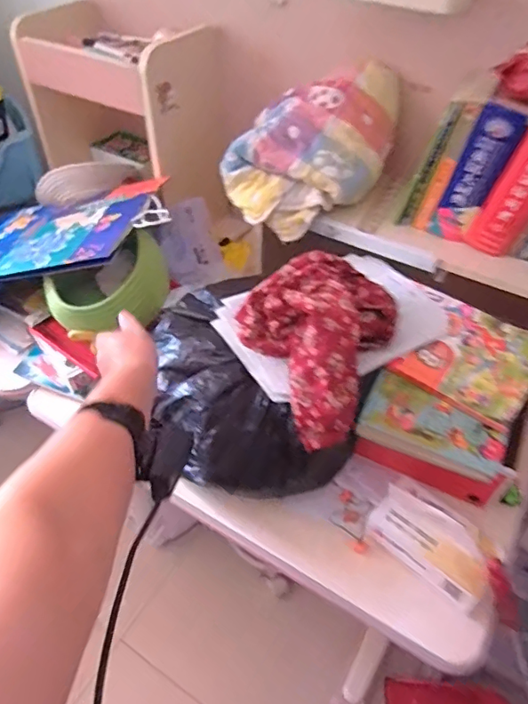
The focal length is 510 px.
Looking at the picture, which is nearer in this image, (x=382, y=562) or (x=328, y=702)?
(x=382, y=562)

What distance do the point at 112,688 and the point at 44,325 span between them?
824 millimetres

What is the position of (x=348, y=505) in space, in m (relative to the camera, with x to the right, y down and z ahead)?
(0.121, 0.218, 0.732)

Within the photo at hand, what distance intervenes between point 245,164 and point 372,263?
264 millimetres

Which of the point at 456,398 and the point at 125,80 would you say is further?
the point at 125,80

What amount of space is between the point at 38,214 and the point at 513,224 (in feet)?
2.90

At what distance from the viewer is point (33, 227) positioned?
0.99 metres

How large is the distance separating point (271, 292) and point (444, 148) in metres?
0.34

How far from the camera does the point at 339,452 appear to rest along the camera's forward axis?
2.275 feet

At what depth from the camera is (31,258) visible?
0.87m

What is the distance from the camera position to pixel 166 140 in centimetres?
97.7

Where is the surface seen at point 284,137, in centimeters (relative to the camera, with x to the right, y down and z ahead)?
(3.3, -34.1, 81.5)

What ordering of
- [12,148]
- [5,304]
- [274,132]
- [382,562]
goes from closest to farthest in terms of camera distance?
[382,562] → [274,132] → [5,304] → [12,148]

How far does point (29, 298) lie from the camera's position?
1.00m

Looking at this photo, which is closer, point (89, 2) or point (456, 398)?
point (456, 398)

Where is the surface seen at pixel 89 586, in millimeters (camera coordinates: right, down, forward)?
(-110, 148, 325)

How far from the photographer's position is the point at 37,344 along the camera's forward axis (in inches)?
36.65

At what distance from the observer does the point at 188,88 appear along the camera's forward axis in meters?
0.94

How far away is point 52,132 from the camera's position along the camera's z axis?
3.704 feet

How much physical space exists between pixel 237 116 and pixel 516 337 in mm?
647

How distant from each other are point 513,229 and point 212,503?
58.7 cm

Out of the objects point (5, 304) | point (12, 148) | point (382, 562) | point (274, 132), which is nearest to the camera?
point (382, 562)

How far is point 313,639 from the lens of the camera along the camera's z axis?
3.889 feet
